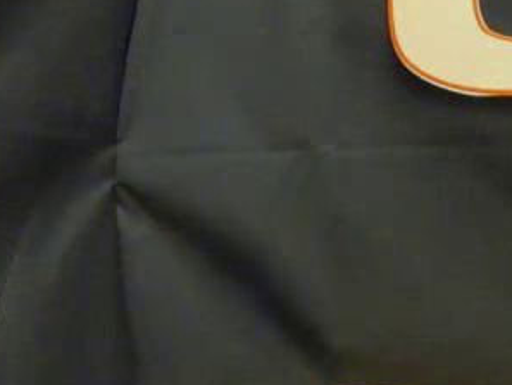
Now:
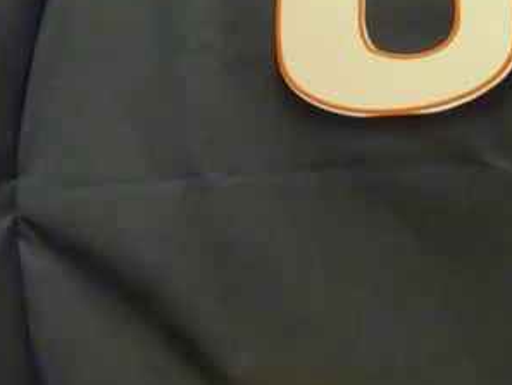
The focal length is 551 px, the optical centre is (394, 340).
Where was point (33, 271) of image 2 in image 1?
[131, 238]
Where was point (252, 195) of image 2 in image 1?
[366, 169]
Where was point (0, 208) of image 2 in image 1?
[101, 172]
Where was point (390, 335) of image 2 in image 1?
[499, 312]
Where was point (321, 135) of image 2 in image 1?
[434, 113]
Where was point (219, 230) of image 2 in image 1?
[331, 202]
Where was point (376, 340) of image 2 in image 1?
[485, 317]
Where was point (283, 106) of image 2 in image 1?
[395, 83]
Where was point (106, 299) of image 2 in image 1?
[207, 269]
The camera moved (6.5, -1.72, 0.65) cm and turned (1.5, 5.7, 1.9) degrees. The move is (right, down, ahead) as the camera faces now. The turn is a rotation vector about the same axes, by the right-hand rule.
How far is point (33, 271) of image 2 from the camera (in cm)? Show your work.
Match in image 1: (131, 238)
Lens distortion: too large to triangulate
Estimated depth ≈ 60.1 cm
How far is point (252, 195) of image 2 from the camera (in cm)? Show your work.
Match in image 1: (366, 169)
Lens distortion: too large to triangulate
Estimated depth ≈ 61.1 cm
